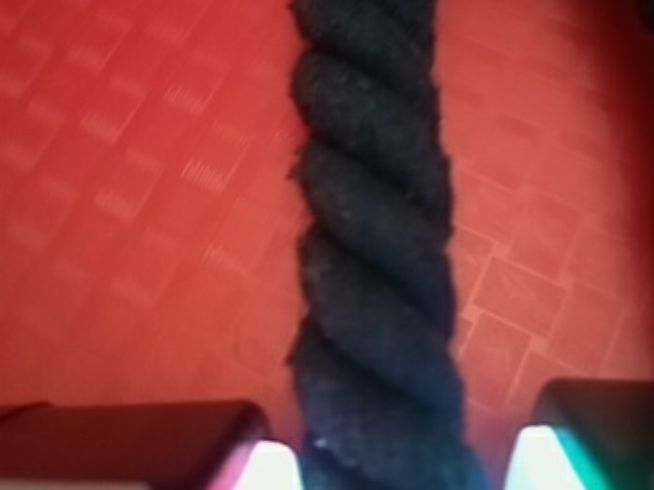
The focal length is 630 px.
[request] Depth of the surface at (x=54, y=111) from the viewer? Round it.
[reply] Approximately 9 centimetres
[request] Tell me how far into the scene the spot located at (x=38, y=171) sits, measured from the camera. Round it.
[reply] Approximately 8 centimetres
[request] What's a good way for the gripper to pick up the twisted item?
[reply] Close the jaws gently on either side of it, across its length, since it looks soft.
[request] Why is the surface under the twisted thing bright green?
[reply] It isn't green; the surface is red with a woven-looking pattern.
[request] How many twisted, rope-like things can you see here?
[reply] Just one.
